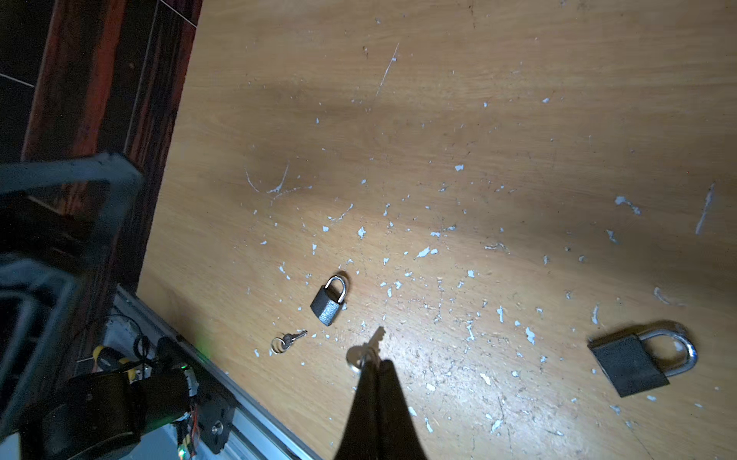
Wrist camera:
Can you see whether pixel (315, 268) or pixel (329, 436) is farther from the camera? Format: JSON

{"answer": "pixel (315, 268)"}

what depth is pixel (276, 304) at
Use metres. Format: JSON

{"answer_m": 0.331}

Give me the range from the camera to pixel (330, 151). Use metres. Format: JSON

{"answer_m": 0.314}

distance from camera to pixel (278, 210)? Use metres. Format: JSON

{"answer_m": 0.346}

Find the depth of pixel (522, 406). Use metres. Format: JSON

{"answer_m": 0.201}

